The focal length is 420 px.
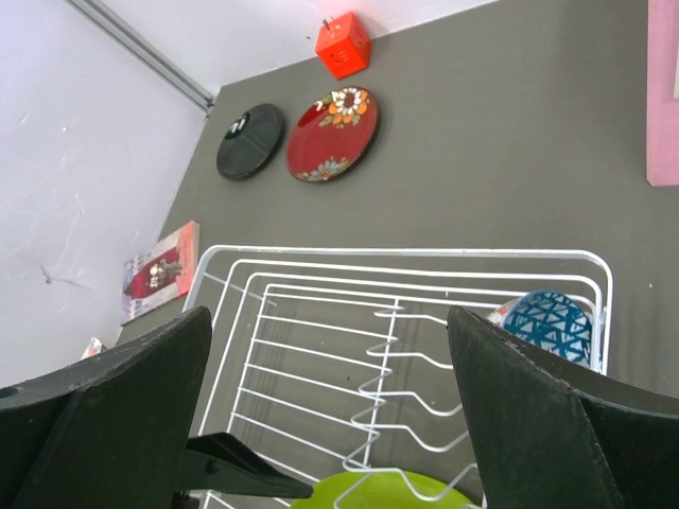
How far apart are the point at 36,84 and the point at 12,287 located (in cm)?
34.2

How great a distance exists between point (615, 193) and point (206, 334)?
0.378 meters

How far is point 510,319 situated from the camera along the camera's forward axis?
0.265 m

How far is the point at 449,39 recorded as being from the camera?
55.6 cm

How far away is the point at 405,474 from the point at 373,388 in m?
0.087

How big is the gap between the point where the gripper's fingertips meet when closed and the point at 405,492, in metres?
0.279

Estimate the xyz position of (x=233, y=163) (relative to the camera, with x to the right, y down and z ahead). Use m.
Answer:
(-0.181, -0.162, 0.713)

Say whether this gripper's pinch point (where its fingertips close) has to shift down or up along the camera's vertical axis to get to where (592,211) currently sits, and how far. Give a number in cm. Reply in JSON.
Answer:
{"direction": "up", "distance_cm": 6.2}

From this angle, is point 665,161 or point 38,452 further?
point 665,161

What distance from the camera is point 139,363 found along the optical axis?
0.305ft

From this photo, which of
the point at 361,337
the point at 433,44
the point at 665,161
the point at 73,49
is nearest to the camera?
the point at 665,161

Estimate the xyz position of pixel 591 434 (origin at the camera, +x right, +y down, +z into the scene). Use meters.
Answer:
(0.041, 0.028, 0.066)

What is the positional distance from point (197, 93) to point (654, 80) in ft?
2.808

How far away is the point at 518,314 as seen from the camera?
0.272 metres

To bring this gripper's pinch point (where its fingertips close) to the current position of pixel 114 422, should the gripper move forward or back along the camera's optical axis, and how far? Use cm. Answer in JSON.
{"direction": "back", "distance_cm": 6.6}

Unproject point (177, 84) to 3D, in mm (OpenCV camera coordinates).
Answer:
(-341, -367, 870)

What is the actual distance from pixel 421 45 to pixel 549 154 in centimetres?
27.4

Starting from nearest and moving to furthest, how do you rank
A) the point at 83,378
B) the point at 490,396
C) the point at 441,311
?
the point at 83,378 < the point at 490,396 < the point at 441,311

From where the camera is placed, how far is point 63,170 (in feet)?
2.383

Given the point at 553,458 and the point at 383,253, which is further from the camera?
the point at 383,253

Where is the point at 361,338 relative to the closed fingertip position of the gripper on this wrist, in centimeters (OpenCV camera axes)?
(2.8, 6.9, 30.8)

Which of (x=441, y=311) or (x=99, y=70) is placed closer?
(x=441, y=311)

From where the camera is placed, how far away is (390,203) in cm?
50.5

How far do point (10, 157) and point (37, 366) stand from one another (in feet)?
1.166

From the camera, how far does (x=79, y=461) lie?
0.072 meters

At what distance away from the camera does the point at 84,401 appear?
0.239 ft

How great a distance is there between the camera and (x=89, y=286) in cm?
77.4
